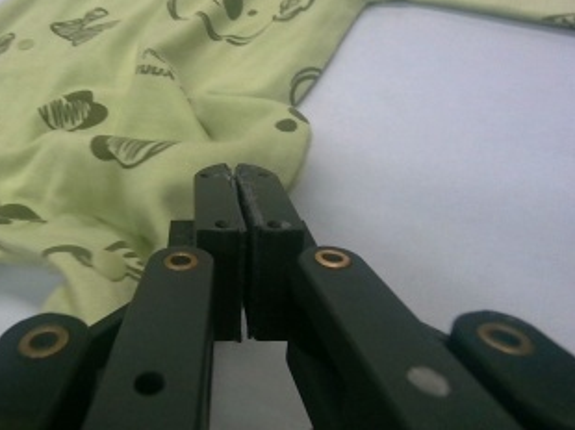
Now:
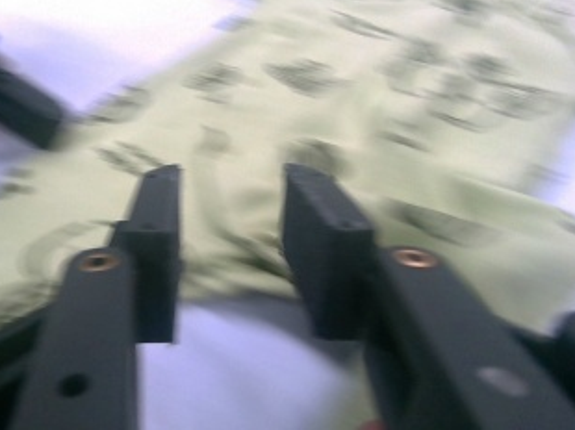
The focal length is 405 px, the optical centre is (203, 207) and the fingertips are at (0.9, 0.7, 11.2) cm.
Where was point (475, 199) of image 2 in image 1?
[215, 115]
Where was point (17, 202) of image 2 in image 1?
out of view
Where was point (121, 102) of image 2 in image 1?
out of view
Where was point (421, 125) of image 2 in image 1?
[191, 50]
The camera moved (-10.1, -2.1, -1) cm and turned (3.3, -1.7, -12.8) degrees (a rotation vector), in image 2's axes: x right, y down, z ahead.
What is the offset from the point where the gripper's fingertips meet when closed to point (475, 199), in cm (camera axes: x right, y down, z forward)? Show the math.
Match in image 1: (215, 115)
Lens distortion: small
Without the rotation = (215, 115) rotated by (-3.3, 1.7, 12.8) degrees = (244, 145)
Disparity in x = 244 - 475 = -231 px
Pixels from centre = 244 - 203 = 41 px
Depth = (focal length * move right - pixels from centre * move ahead) / disparity = (405 * (-10.1) - 41 * (-1)) / (-231) = (-4090.5 - (-41)) / (-231) = -4049.5 / (-231) = 17.5 cm
Right of the camera: about 11.9 cm
Down from the camera: about -0.4 cm
From the fingertips = (right, down, depth) - fingertips = (11.9, -0.4, 17.5) - (0.9, 0.7, 11.2) = (11.0, -1.1, 6.3) cm
Is that point where the fingertips would close? no
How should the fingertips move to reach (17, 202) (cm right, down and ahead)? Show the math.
Match in image 1: out of view, so can't triangulate
Depth: about 20.4 cm
Right of the camera = (x - centre x) * depth / focal length = (17 - 203) * 20.4 / 405 = -9.4 cm
Down from the camera = (y - centre y) * depth / focal length = (202 - 207) * 20.4 / 405 = -0.3 cm
From the fingertips = (right, down, depth) - fingertips = (-9.4, -0.3, 20.4) - (0.9, 0.7, 11.2) = (-10.3, -1.0, 9.2) cm
Is that point where the fingertips would close? no
